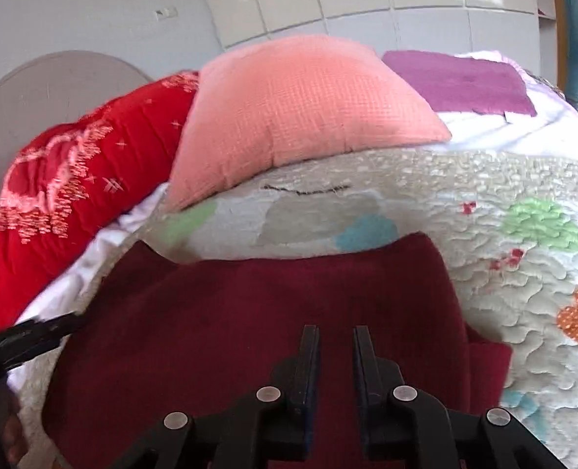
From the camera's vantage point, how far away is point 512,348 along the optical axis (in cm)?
14.9

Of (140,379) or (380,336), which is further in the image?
(140,379)

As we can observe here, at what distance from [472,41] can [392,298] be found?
180.4 cm

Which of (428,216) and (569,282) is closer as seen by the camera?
(569,282)

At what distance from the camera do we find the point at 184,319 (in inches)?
8.99

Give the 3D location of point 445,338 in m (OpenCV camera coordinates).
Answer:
(0.085, 0.057, 0.143)

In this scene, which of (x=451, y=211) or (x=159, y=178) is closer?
(x=451, y=211)

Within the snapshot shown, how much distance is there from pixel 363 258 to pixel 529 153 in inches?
11.94

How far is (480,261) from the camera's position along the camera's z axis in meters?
0.208

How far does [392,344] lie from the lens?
0.510ft

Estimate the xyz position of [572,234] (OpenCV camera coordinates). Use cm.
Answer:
(25.5, -0.7, 18.6)

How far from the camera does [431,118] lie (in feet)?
1.157

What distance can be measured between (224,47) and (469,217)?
91.77 inches

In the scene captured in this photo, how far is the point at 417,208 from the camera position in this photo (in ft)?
0.935

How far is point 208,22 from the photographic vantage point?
71.26 inches

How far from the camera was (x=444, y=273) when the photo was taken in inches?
6.81

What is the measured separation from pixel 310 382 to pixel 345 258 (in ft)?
0.499
